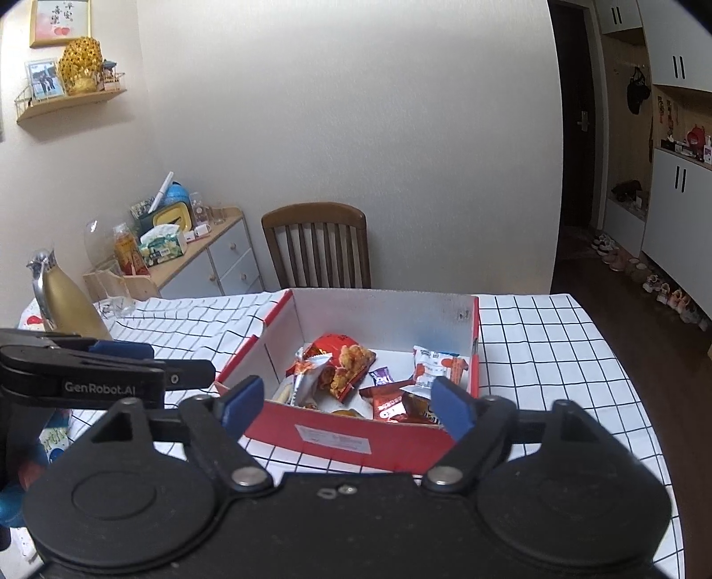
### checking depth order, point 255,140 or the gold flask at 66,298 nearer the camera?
the gold flask at 66,298

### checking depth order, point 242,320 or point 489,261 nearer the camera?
point 242,320

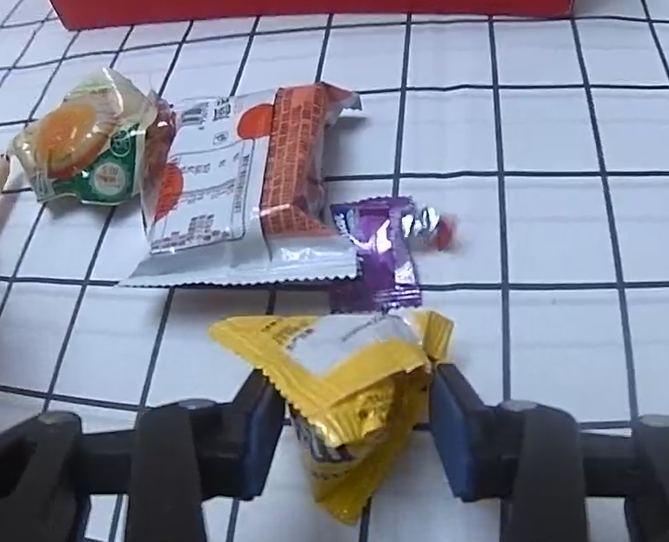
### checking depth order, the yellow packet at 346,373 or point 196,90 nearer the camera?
the yellow packet at 346,373

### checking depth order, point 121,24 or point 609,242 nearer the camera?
point 609,242

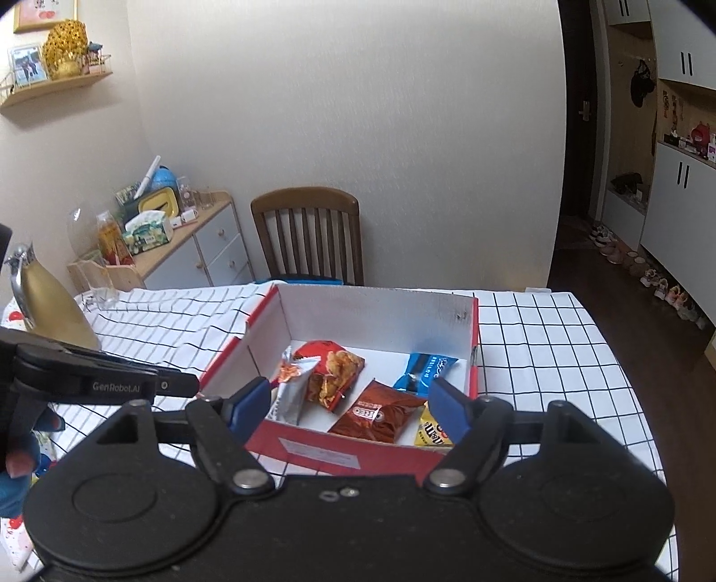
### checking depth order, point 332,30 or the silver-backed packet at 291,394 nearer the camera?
the silver-backed packet at 291,394

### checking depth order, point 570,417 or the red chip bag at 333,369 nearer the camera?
point 570,417

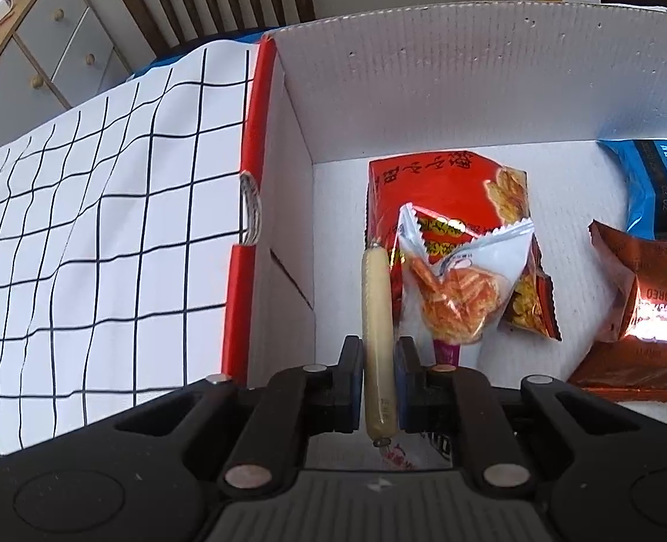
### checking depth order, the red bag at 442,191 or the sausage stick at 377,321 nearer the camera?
the sausage stick

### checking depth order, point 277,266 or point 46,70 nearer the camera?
point 277,266

